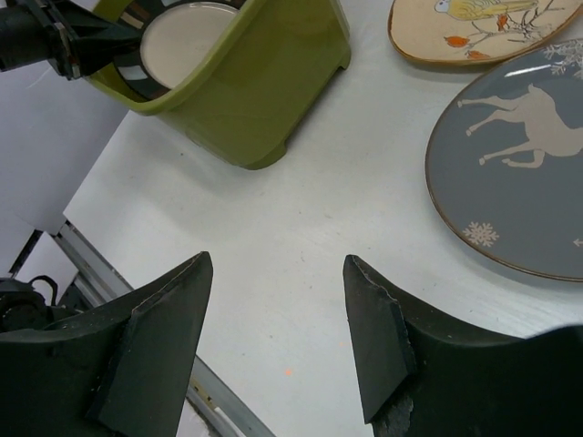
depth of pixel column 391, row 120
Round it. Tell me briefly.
Roughly 40 centimeters from the viewpoint.
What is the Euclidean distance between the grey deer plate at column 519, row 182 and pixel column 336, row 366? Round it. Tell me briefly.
Best guess: 23 centimeters.
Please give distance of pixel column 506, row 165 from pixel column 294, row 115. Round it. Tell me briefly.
About 23 centimeters.
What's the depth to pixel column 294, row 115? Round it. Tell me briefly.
Maybe 42 centimeters.
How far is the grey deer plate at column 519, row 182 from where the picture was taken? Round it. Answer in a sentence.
I'd estimate 30 centimeters.
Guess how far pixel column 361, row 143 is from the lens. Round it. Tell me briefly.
41 centimeters, roughly.
